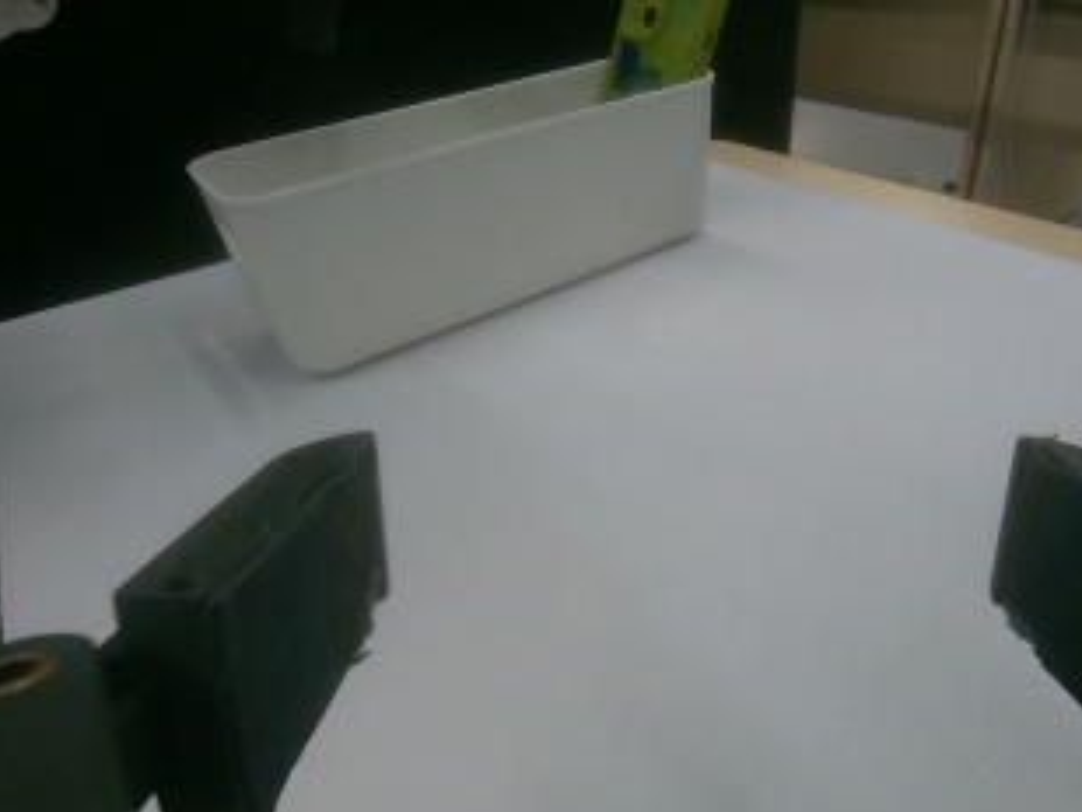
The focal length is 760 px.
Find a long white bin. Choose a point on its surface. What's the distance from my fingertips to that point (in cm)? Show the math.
Where the fingertips would meet: pixel (679, 464), depth ≈ 11.2 cm
Long white bin: pixel (404, 218), depth ≈ 35.4 cm
Ahead = object depth − fingertip depth = 35.4 − 11.2 = 24.2 cm
Right of the fingertips ≈ -10.9 cm
Down from the fingertips ≈ -10.0 cm
Distance = √(ahead² + right² + down²) = √(24.2² + (-10.9)² + (-10.0)²) = 28.4 cm
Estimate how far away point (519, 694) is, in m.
0.22
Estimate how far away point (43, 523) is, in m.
0.30
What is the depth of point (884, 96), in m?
1.80
